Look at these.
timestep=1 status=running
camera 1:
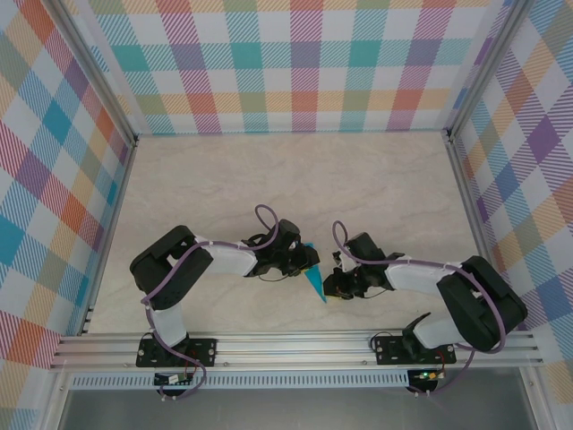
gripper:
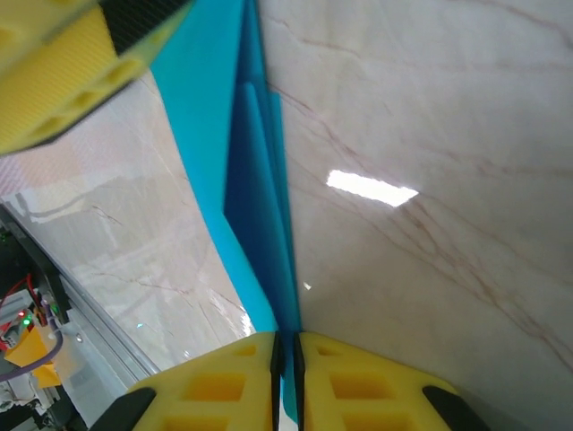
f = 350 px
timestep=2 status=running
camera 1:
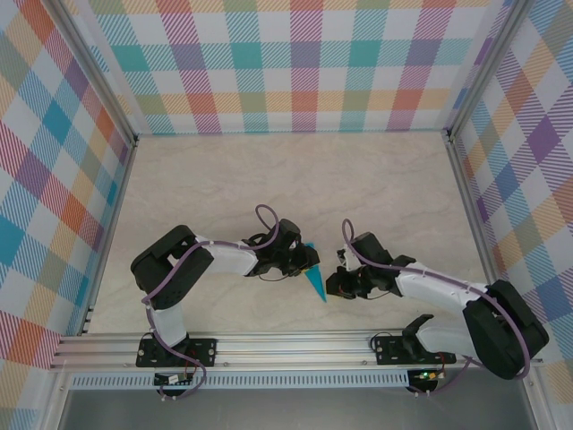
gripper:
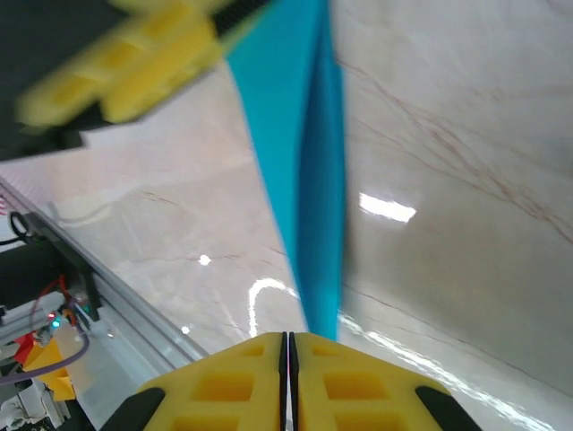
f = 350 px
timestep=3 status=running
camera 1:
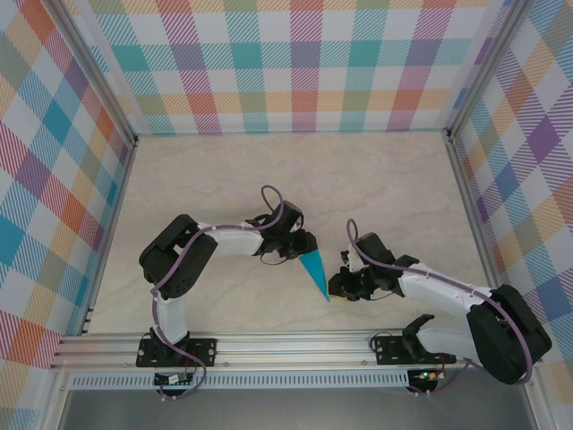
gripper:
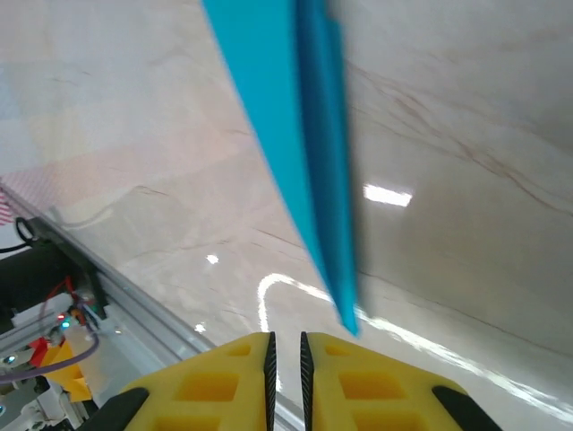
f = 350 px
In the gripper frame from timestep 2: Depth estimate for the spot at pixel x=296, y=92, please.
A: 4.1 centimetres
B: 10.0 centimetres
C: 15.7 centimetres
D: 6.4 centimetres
B: 10.0 centimetres
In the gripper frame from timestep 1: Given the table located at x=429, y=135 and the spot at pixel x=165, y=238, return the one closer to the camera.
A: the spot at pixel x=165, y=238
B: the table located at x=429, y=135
B: the table located at x=429, y=135
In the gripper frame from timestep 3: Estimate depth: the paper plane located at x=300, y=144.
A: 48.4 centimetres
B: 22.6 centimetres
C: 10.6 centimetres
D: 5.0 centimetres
C: 10.6 centimetres
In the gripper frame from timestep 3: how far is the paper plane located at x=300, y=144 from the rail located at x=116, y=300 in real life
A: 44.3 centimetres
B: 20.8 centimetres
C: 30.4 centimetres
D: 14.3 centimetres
C: 30.4 centimetres
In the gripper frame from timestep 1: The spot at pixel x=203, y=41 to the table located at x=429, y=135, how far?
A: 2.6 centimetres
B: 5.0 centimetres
B: 5.0 centimetres
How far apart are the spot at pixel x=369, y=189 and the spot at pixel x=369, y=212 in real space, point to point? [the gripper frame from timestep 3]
0.7 centimetres.
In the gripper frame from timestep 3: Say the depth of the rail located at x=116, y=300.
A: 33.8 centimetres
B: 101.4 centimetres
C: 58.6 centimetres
A: 33.8 centimetres
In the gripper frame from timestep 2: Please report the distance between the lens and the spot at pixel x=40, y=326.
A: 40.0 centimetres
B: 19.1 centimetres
A: 40.0 centimetres
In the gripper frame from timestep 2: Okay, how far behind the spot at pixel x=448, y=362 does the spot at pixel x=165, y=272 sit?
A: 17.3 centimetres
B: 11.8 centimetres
B: 11.8 centimetres
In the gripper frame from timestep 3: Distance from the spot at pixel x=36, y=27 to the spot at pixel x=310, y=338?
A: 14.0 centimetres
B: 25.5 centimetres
B: 25.5 centimetres
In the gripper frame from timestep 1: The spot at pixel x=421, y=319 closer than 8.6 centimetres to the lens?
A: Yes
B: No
A: Yes
